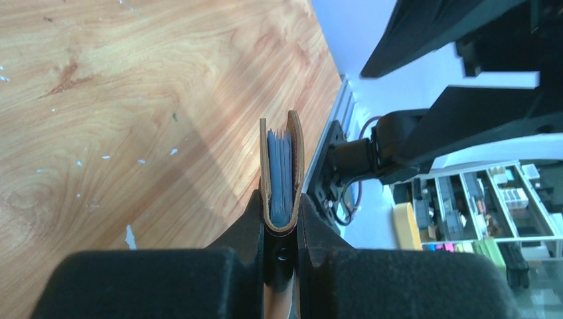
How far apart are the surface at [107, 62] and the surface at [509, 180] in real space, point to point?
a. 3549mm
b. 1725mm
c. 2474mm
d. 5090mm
d
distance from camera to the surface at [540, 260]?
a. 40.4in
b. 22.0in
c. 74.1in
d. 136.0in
d
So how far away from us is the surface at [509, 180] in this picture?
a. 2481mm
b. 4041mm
b
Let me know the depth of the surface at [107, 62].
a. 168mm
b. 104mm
a
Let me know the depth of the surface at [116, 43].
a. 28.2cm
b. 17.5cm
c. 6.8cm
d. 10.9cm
b
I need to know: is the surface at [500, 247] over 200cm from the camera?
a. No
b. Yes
b
